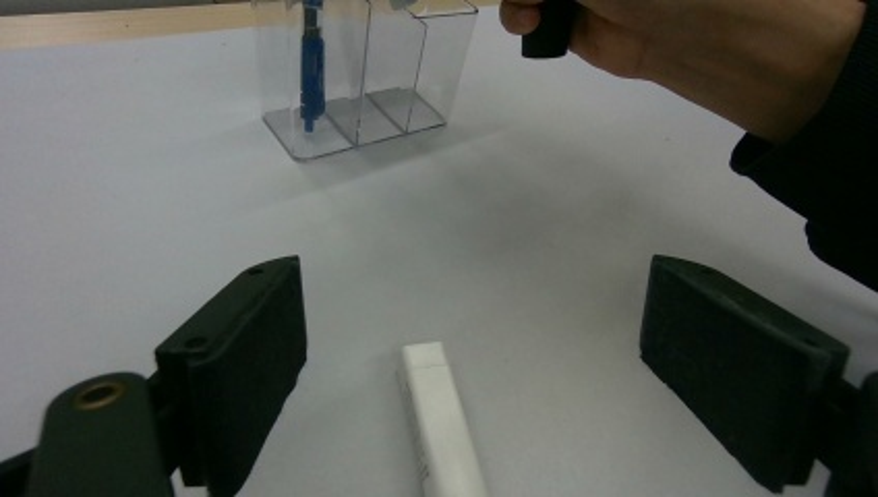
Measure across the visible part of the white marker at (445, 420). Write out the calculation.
Real span ≈ 2.1 cm
Edge pixels: (412, 427), (465, 417)
Span in pixels = √((465 − 412)² + (427 − 417)²) = 54 px
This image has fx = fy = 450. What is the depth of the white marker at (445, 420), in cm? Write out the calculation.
Depth = focal length × real span / span in pixels = 450 × 2.1 / 54 = 17.5 cm
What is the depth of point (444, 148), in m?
0.331
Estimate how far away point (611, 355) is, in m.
0.239
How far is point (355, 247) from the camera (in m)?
0.251
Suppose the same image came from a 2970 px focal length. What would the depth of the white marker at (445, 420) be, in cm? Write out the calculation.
Depth = focal length × real span / span in pixels = 2970 × 2.1 / 54 = 115.5 cm
